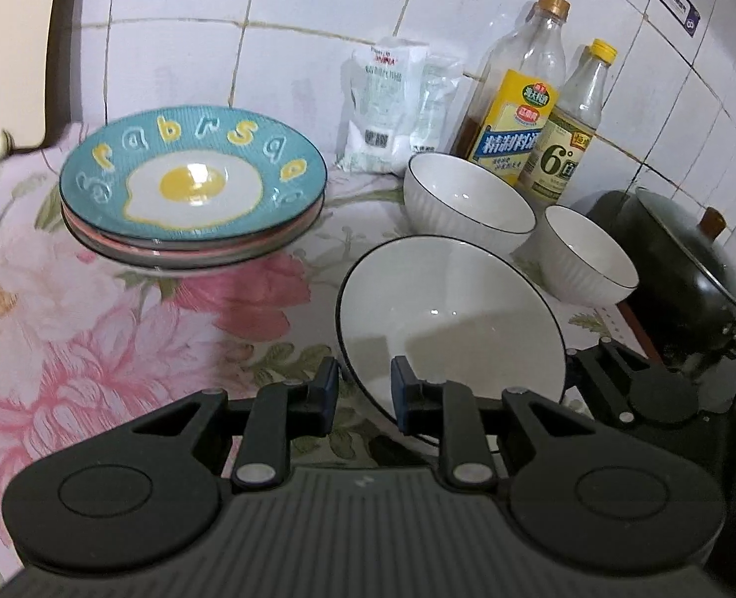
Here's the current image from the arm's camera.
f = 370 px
I need to know which of the point at (483,451) and the point at (155,255) is farther from the camera.
The point at (155,255) lies farther out.
Is the white packet near (387,108) more in the foreground than the flowered cloth near (60,331)?
nope
depth from camera for the large white bowl near (456,321)
(in metres)
Somewhere near 0.222 m.
Does the point at (486,126) appear closer to the camera than the point at (150,266) in this picture?
nope
So how far away from us is the point at (86,214) in this picture in metres?
The camera is 0.167 m from the point at (86,214).
How far is the point at (311,326) from me, looking through this camera in metres?
That's 0.211 m.
How much is the distance from the point at (483,451) to the flowered cloth near (60,331) in metres?
About 0.212 m apart.
